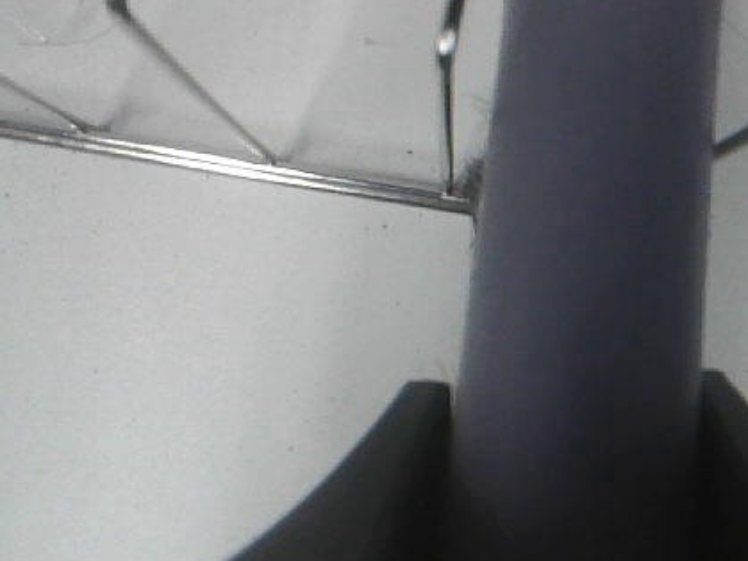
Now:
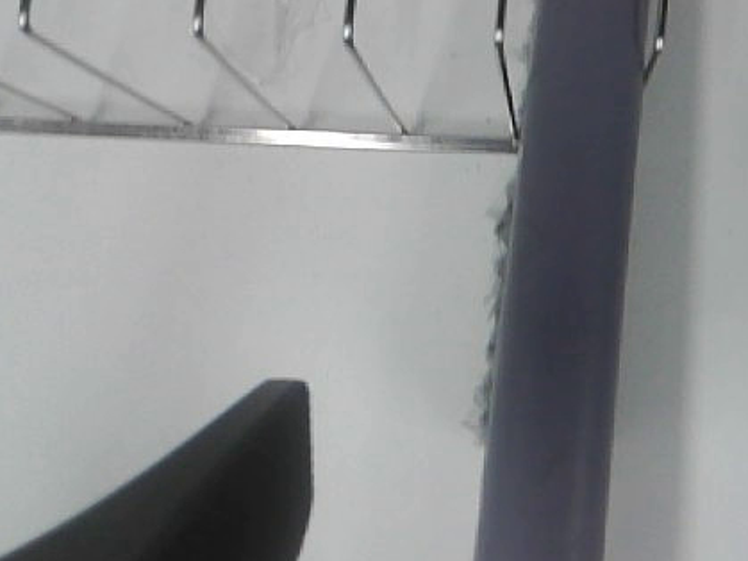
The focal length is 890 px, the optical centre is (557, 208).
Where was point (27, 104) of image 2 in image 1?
out of view
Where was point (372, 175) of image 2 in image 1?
[210, 215]
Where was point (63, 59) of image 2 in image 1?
out of view
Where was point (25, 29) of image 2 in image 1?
out of view
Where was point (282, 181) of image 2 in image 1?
[57, 205]
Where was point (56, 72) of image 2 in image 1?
out of view
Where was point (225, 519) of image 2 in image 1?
on the gripper
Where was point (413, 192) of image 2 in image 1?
[275, 249]
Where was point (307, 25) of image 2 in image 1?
out of view
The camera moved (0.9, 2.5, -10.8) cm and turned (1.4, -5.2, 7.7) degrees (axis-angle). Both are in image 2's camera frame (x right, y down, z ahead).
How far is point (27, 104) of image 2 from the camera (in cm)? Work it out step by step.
Match in image 1: out of view, so can't triangulate
Estimated depth ≈ 29.5 cm
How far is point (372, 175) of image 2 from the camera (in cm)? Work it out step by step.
Match in image 1: (210, 215)
Lens distortion: small
Without the rotation = (210, 215) rotated by (-1.4, 5.2, -7.7) degrees = (305, 276)
Parallax in y = 276 - 175 = 101 px
Pixels from centre = 276 - 208 = 68 px
Depth = (focal length · move down - pixels from centre · move ahead) / parallax = (890 · 2.5 - 68 · (-10.8)) / 101 = (2225 - (-734.4)) / 101 = 2959.4 / 101 = 29.3 cm
